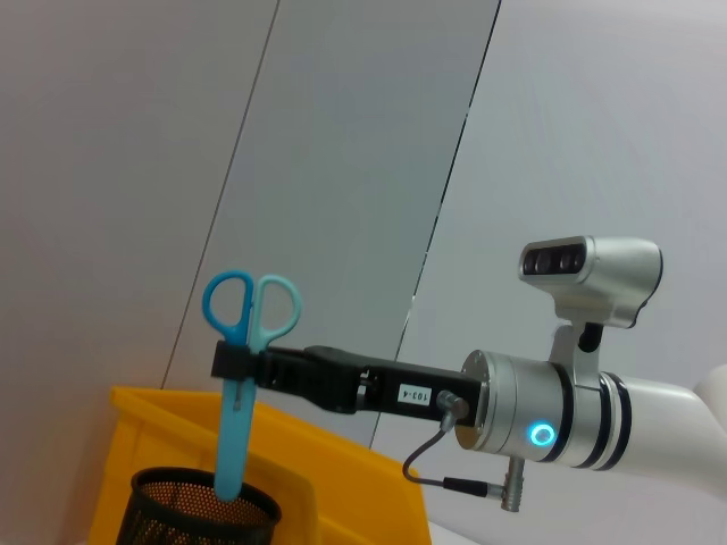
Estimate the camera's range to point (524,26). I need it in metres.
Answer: About 0.883 m.
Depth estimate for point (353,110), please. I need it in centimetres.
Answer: About 68.5 cm.
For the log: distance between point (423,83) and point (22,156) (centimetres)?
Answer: About 48.7 cm.
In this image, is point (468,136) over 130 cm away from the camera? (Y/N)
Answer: N.
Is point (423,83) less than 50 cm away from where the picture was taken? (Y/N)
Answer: N.
